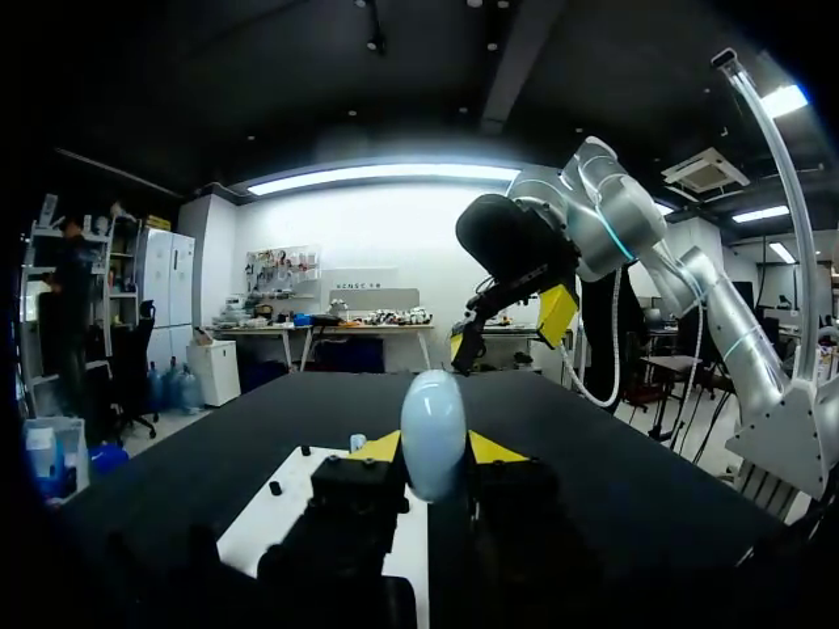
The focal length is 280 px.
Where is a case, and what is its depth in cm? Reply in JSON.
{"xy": [433, 439], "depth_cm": 9.9}
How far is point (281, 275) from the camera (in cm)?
303.9
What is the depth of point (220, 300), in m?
2.831
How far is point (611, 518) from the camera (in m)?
0.163
